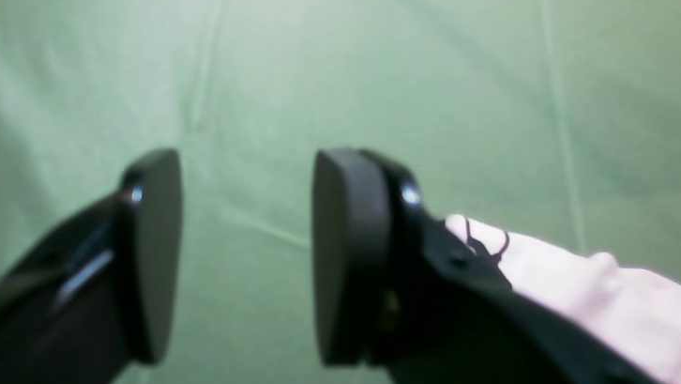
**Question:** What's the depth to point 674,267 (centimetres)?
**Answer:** 35.0 cm

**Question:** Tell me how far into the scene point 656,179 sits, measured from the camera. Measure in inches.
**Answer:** 15.0 in

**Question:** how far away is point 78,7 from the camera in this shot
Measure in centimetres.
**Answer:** 23.7 cm

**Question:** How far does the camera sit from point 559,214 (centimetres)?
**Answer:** 32.5 cm

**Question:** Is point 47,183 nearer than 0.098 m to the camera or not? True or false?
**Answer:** False

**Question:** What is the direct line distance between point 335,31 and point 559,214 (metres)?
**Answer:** 0.170 m

